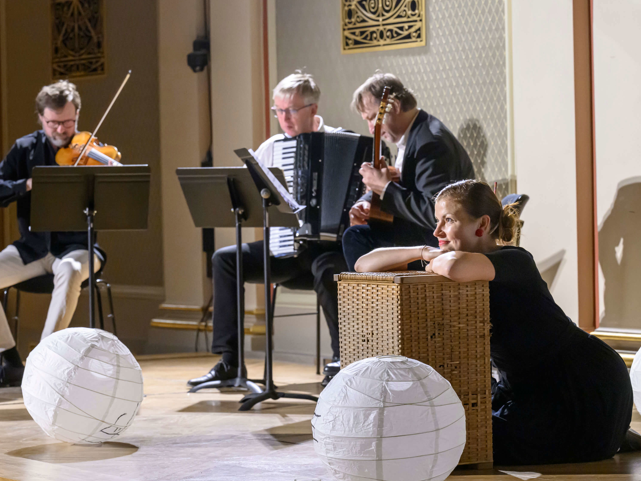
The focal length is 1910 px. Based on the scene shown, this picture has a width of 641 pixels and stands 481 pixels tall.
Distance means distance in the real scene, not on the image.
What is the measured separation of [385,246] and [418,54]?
1954mm

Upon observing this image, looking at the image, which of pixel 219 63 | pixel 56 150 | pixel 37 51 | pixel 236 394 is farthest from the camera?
pixel 37 51

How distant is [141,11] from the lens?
44.5ft

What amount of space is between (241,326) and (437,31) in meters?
2.70

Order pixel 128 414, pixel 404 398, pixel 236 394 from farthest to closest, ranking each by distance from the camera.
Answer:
1. pixel 236 394
2. pixel 128 414
3. pixel 404 398

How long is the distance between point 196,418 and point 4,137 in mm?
8128

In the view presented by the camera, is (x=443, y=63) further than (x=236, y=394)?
Yes

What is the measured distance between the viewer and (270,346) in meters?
7.90

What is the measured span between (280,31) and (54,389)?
19.8 ft

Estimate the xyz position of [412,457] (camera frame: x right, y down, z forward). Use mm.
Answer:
(214, 506, 4447)

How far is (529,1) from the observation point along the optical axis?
928cm

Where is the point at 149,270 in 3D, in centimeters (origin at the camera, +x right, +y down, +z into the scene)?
(-123, 22, 1376)

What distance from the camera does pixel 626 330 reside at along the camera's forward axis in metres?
8.66

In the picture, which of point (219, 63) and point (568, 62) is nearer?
point (568, 62)

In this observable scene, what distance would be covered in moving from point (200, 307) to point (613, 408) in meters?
6.98

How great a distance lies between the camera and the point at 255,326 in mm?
11625

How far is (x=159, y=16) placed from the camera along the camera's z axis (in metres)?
12.6

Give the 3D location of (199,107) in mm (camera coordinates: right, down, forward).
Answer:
(-776, -852, 12228)

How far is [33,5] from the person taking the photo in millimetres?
14908

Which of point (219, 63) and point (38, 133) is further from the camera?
point (219, 63)

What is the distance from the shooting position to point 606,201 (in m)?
8.77

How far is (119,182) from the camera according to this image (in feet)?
28.0

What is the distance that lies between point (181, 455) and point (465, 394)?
1050 mm
